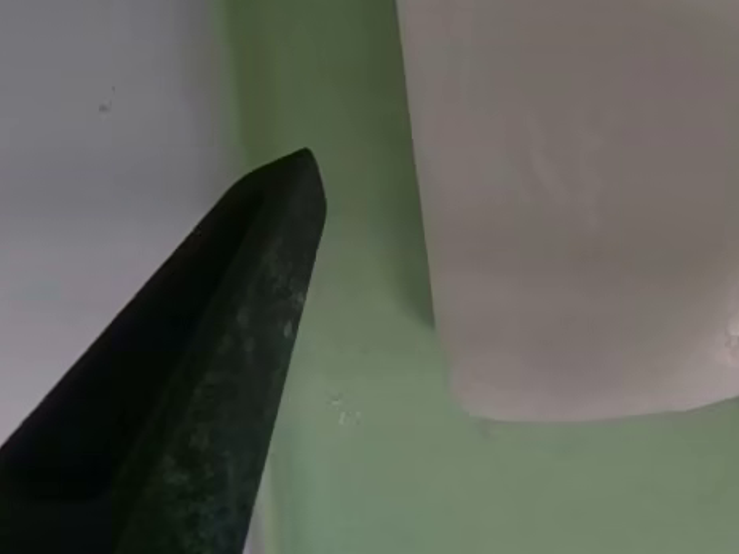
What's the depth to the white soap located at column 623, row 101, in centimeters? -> 13
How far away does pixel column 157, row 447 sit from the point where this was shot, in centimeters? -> 9
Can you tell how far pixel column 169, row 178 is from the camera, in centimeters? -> 17
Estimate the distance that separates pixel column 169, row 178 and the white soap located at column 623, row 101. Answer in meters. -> 0.08
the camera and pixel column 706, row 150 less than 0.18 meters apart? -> Yep.
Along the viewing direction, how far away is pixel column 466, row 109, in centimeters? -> 14
